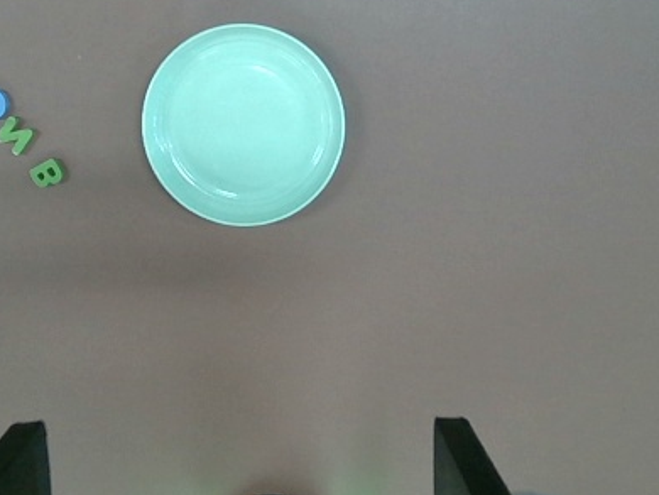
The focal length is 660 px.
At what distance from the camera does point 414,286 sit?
0.707 meters

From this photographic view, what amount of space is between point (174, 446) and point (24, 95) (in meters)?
0.419

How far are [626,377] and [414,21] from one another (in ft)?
1.474

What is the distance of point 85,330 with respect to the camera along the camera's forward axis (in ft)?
2.318

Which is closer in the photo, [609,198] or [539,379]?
[609,198]

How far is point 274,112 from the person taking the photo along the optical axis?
0.644 m

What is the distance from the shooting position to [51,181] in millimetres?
654

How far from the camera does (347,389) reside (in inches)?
29.05

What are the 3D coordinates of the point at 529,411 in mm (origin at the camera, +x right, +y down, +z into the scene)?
(220, 180, 755)

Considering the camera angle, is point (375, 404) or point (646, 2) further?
point (375, 404)

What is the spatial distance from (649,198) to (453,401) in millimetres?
298

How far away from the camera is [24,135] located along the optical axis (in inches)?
25.14

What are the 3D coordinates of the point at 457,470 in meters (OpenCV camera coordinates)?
(0.024, 0.043, 0.132)

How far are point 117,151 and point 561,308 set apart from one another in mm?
496

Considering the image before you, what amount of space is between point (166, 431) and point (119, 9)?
46.1 cm

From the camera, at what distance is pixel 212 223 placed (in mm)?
678

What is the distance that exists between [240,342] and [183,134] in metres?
0.233

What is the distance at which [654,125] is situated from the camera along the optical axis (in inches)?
26.33

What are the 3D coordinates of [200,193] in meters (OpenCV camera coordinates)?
(-0.132, -0.056, 0.657)

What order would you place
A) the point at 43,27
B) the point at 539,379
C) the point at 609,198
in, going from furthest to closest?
the point at 539,379 > the point at 609,198 > the point at 43,27

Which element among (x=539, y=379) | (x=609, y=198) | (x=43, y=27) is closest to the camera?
(x=43, y=27)

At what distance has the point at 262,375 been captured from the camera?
0.729 metres
